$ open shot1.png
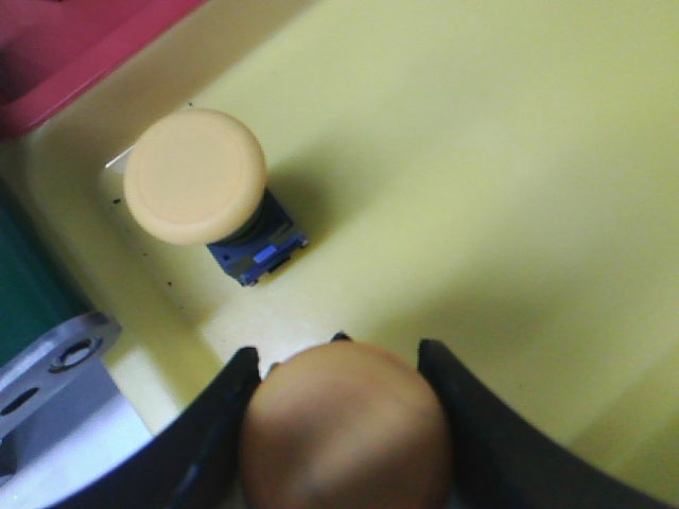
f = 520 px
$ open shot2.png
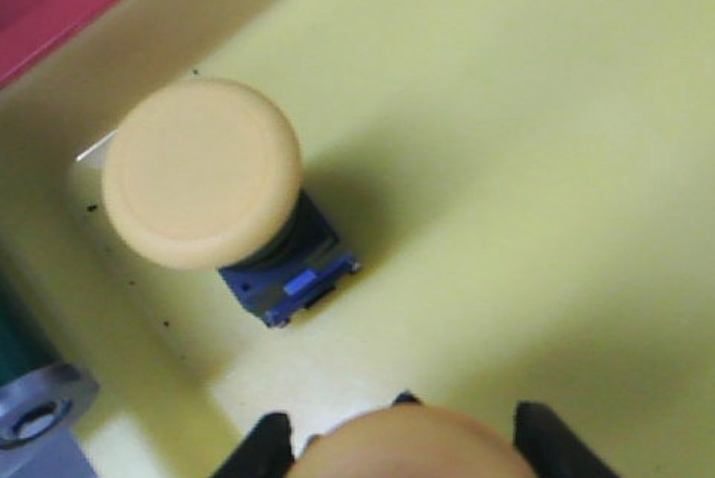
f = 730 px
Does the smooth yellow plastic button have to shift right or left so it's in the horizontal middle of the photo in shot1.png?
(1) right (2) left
(1) right
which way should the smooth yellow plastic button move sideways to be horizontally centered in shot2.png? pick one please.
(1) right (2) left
(1) right
